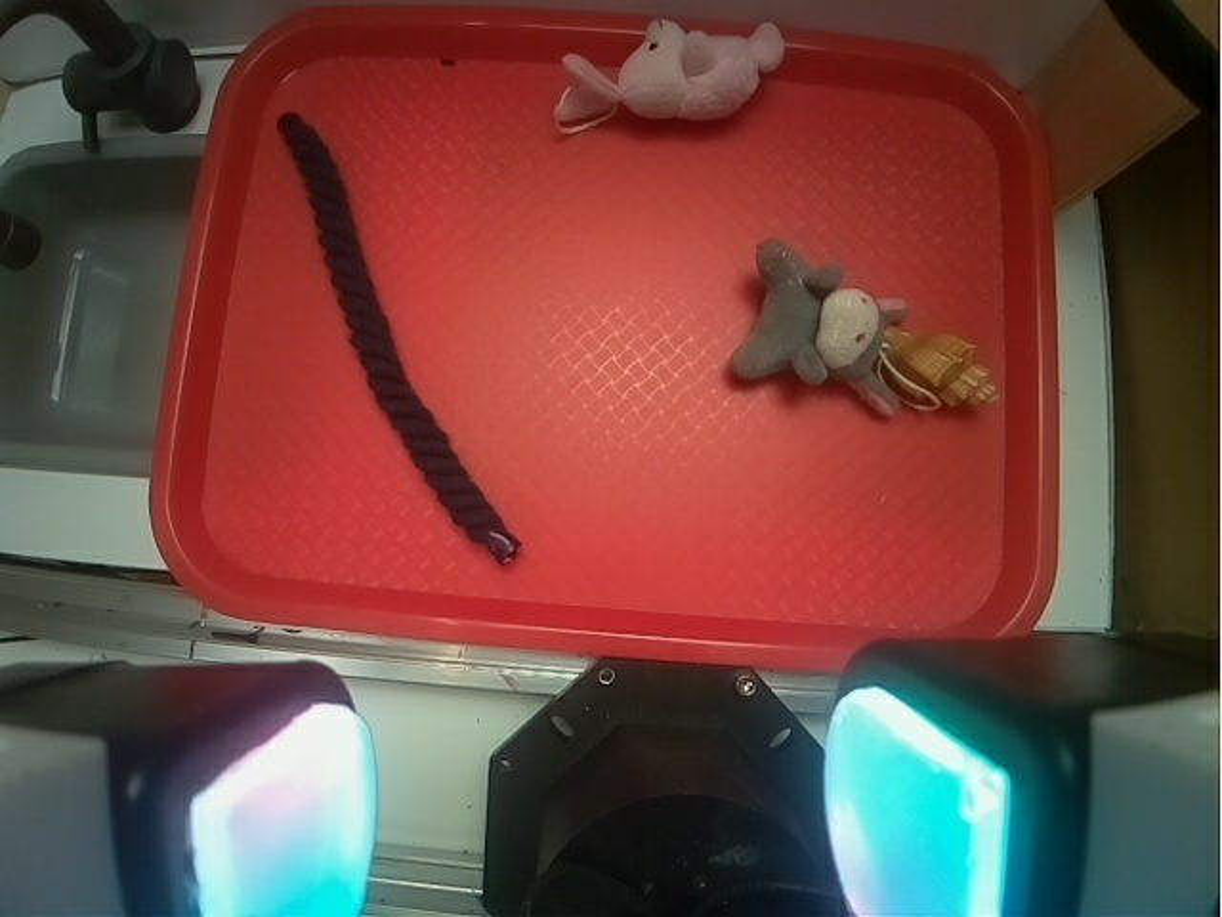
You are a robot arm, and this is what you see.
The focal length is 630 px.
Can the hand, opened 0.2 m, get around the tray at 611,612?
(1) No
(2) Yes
(1) No
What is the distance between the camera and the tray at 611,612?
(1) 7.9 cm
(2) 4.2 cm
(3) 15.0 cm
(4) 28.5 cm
(4) 28.5 cm
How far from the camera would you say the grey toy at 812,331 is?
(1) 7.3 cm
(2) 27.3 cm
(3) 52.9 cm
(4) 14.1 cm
(2) 27.3 cm
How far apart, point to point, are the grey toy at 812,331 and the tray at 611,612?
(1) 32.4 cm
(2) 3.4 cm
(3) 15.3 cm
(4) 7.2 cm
(3) 15.3 cm
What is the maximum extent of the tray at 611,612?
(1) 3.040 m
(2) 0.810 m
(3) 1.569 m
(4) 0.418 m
(4) 0.418 m
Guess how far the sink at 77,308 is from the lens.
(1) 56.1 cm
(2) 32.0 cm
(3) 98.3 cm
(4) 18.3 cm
(2) 32.0 cm
